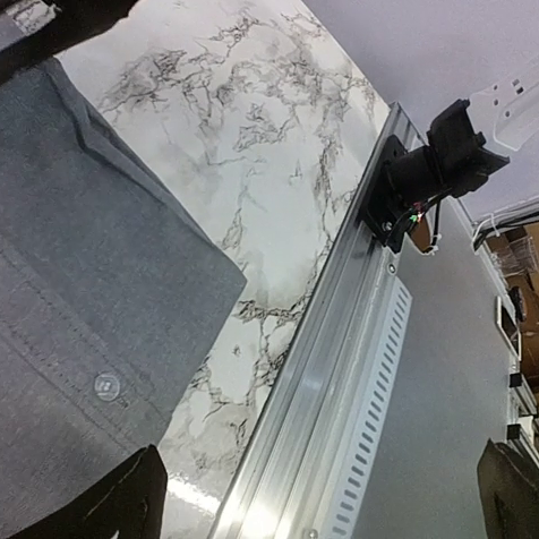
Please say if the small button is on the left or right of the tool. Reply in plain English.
From what I can see, left.

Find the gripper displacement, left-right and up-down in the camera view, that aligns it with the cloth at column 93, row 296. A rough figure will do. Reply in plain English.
Slide 119 millimetres left and 4 millimetres up.

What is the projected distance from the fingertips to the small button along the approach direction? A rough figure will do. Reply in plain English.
69 millimetres.

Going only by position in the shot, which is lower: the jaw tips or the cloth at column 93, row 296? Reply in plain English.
The jaw tips are lower in the shot.

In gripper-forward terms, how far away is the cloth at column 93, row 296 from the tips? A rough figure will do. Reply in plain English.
93 millimetres ahead.

